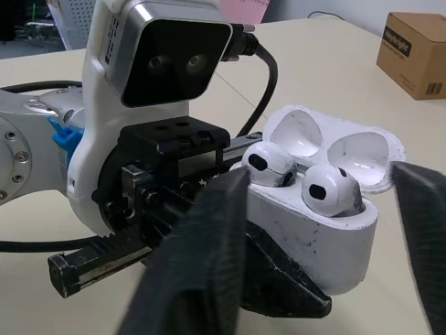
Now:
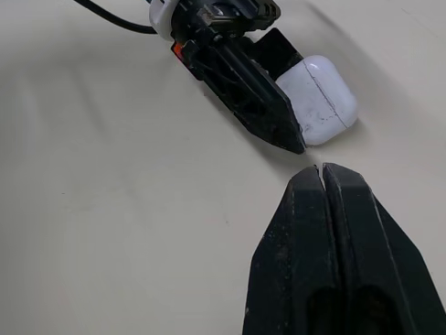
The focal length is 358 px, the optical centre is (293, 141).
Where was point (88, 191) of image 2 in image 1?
out of view
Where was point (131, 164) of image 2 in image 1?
out of view
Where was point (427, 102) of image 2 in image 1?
[414, 334]
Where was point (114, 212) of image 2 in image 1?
out of view
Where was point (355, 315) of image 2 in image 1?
on the gripper
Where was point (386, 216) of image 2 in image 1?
on the gripper
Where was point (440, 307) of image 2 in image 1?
on the gripper
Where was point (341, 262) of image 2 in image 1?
on the gripper
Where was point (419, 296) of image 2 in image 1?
on the gripper
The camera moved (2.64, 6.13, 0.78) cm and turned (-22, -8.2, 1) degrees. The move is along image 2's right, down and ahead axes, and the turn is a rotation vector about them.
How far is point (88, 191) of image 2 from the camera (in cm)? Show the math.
Match in image 1: out of view, so can't triangulate
Depth by eye ≈ 22.6 cm
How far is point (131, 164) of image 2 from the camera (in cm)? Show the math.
Match in image 1: out of view, so can't triangulate
Depth by eye ≈ 23.6 cm
